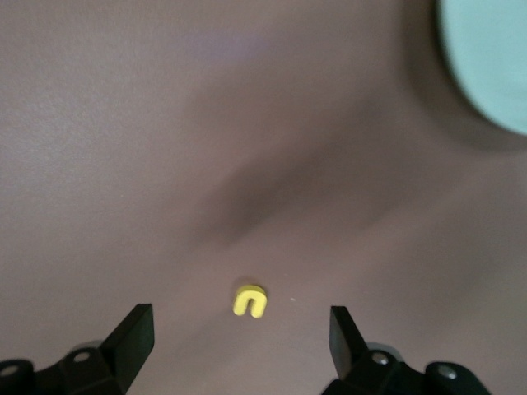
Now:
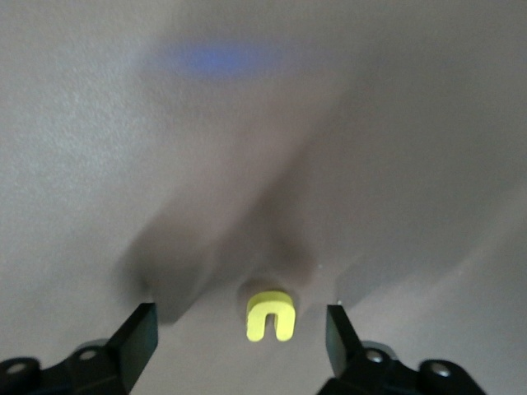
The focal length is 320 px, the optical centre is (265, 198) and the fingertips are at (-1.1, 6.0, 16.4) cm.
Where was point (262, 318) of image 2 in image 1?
[245, 301]
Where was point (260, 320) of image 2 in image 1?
[244, 302]
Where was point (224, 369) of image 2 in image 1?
[213, 332]
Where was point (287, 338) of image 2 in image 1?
[258, 316]
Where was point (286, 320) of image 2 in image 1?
[259, 304]
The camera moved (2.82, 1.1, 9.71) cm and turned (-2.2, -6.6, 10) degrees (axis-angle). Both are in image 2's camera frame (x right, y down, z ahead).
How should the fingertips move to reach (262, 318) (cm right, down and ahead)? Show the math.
Match in image 1: (245, 301)
Lens distortion: small
With the camera's turn undone = (245, 301) rotated by (2.2, 6.6, -10) degrees = (299, 287)
Disparity in x = 299 - 262 = 37 px
Pixels from centre = 299 - 265 = 34 px
Depth = (focal length * move right - pixels from centre * move ahead) / disparity = (320 * 2.82 - 34 * 9.71) / 37 = (902.4 - 330.14) / 37 = 572.26 / 37 = 15.5 cm
Right of the camera = (x - centre x) * depth / focal length = (262 - 265) * 15.5 / 320 = -0.1 cm
Down from the camera = (y - centre y) * depth / focal length = (318 - 198) * 15.5 / 320 = 5.8 cm
From the fingertips = (right, down, depth) - fingertips = (-0.1, 5.8, 15.5) - (-1.1, 6.0, 16.4) = (1.0, -0.2, -0.9) cm
Would closing now pinch that exact spot? yes
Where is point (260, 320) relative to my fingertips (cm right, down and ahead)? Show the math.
Match in image 1: (244, 302)
Lens distortion: small
With the camera's turn undone = (244, 302) rotated by (2.2, 6.6, -10) degrees = (298, 288)
Disparity in x = 298 - 260 = 38 px
Pixels from centre = 298 - 265 = 33 px
Depth = (focal length * move right - pixels from centre * move ahead) / disparity = (320 * 2.82 - 33 * 9.71) / 38 = (902.4 - 320.43) / 38 = 581.97 / 38 = 15.3 cm
Right of the camera = (x - centre x) * depth / focal length = (260 - 265) * 15.3 / 320 = -0.2 cm
Down from the camera = (y - centre y) * depth / focal length = (320 - 198) * 15.3 / 320 = 5.8 cm
From the fingertips = (right, down, depth) - fingertips = (-0.2, 5.8, 15.3) - (-1.1, 6.0, 16.4) = (0.9, -0.2, -1.1) cm
Would closing now pinch that exact spot? yes
